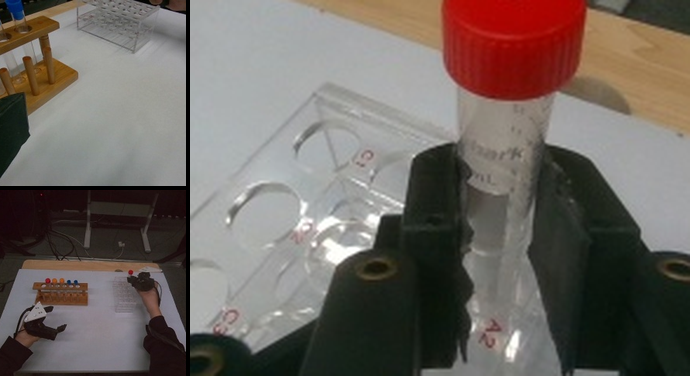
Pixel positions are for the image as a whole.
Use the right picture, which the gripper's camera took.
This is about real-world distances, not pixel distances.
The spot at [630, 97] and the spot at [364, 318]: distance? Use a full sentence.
From the spot at [630, 97] to the spot at [364, 318] it is 23.5cm.
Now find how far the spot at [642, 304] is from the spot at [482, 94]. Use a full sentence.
The actual distance between the spot at [482, 94] and the spot at [642, 304] is close to 3.6cm.
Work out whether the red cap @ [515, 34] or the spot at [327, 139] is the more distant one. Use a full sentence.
Measured from the camera, the farther of the red cap @ [515, 34] and the spot at [327, 139] is the spot at [327, 139].
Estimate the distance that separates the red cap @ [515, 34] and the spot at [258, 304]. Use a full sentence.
A string stretched from the red cap @ [515, 34] to the spot at [258, 304] would measure 7.8cm.
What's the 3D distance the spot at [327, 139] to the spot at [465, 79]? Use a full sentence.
From the spot at [327, 139] to the spot at [465, 79] it is 8.1cm.
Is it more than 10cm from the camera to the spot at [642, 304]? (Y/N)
N
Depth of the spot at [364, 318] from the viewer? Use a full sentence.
The camera sees the spot at [364, 318] at a depth of 6.3cm.
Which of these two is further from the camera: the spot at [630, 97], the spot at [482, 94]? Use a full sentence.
Between the spot at [630, 97] and the spot at [482, 94], the object deeper in the scene is the spot at [630, 97].
